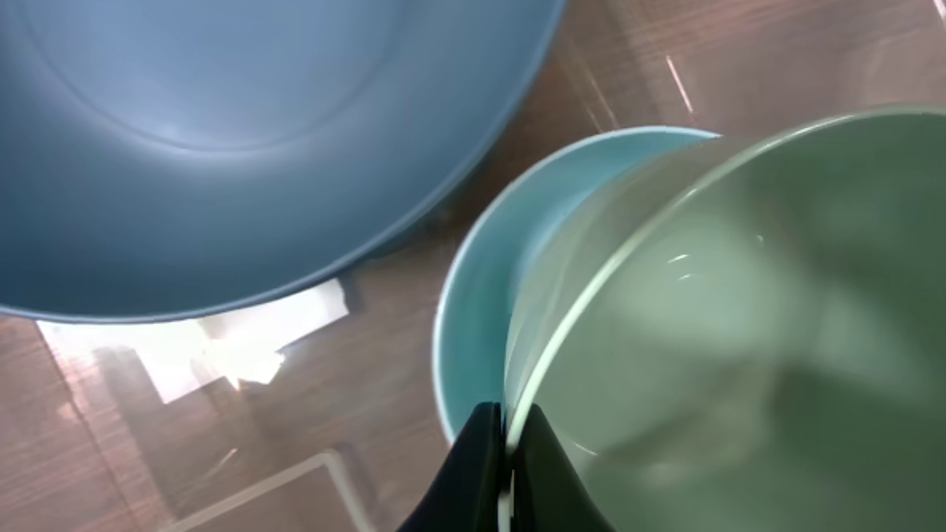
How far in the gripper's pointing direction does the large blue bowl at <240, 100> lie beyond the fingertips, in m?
0.092 m.

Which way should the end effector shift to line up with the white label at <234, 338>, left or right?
Left.

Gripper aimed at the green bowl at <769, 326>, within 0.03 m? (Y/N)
N.

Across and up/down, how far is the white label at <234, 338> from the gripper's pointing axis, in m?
0.097 m to the left, then 0.037 m down.

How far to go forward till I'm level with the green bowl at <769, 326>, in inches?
1.9 in.

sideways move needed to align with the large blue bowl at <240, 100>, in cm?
8.4 cm to the left.

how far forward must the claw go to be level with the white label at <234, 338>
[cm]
7.7 cm.

